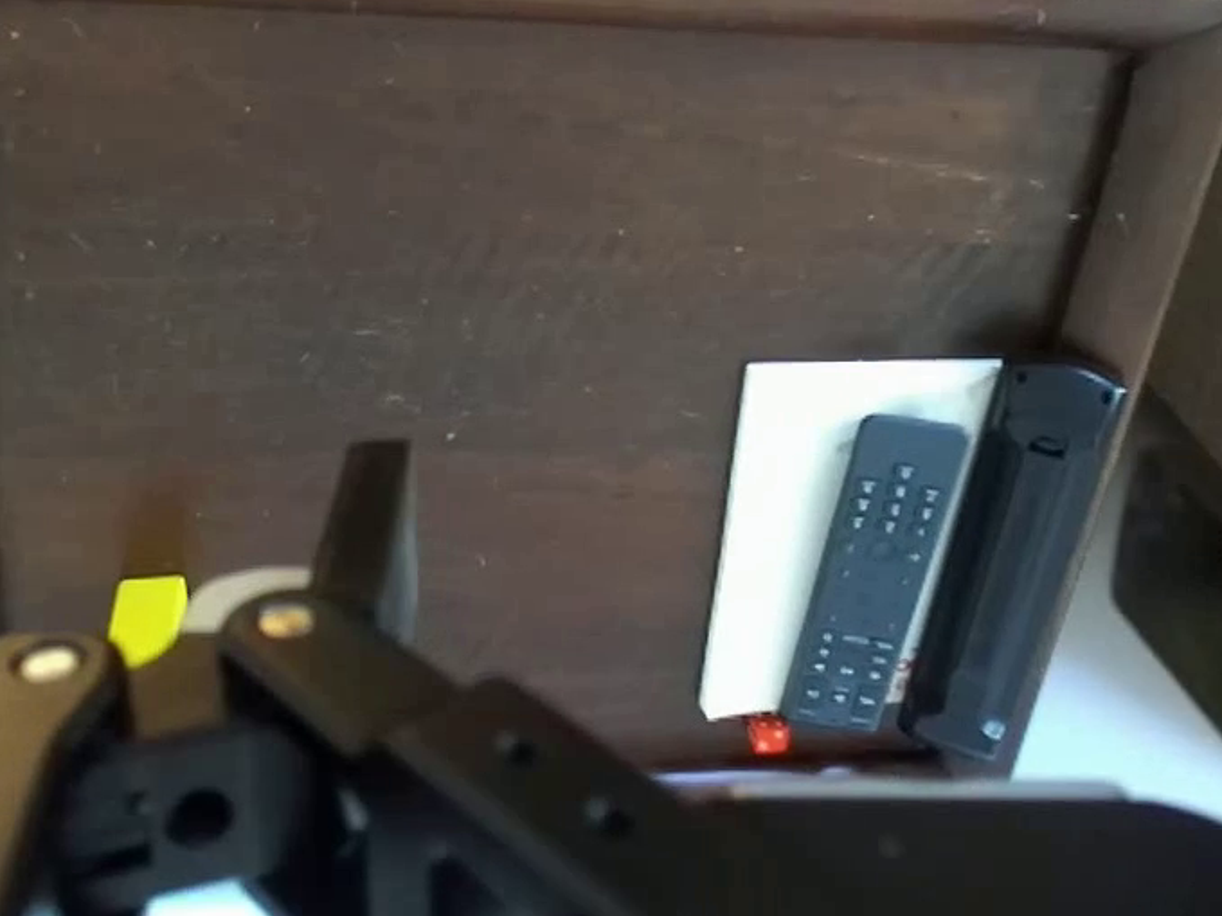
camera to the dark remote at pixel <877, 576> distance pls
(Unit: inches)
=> 21.8
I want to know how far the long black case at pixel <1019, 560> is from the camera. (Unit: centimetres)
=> 53.8
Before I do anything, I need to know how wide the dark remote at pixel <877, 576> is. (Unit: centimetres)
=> 4.9
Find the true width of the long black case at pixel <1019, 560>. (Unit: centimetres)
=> 4.9
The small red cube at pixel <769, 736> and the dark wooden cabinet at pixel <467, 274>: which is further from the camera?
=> small red cube
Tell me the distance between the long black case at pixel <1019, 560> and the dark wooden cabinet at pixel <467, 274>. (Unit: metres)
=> 0.254
